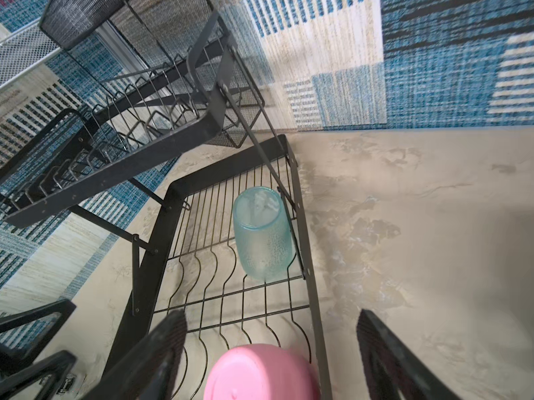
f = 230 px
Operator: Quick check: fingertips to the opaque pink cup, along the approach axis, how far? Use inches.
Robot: ~1.4 inches.
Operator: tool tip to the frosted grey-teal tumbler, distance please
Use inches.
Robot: ~6.9 inches.
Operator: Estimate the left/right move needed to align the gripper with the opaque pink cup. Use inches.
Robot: Left 0.4 inches.
